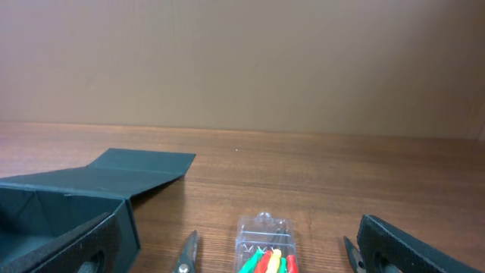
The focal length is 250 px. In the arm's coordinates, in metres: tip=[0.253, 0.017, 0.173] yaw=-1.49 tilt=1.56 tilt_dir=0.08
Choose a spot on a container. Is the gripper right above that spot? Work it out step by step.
Container: at (68, 201)
Going straight down, the gripper lands: below the image
Gap right in the image: about -0.204 m
Gap up in the image: about 0.154 m
Image right, in the arm's axes = (cos(yaw), sin(yaw)) = (cos(-1.49), sin(-1.49)) = (0.081, -0.997)
Image up, in the arm's axes = (-sin(yaw), cos(yaw)) = (0.997, 0.081)
Move = gap right * image right + gap up * image up = -0.204 * (0.081, -0.997) + 0.154 * (0.997, 0.081) = (0.137, 0.216) m
Goal = tip + move = (0.253, 0.017) + (0.137, 0.216) = (0.390, 0.233) m
Distance to move = sqrt(0.137^2 + 0.216^2) = 0.256 m
Lined up (within 0.02 m)? 0.256 >= 0.02, so no
